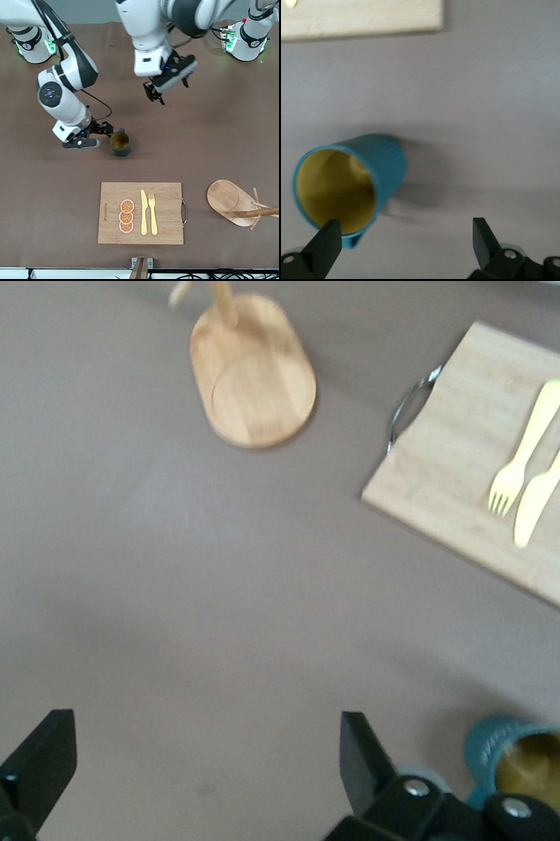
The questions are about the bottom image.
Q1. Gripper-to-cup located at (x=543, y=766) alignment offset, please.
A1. 0.280 m right / 0.134 m down

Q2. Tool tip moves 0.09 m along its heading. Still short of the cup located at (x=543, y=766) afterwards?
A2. yes

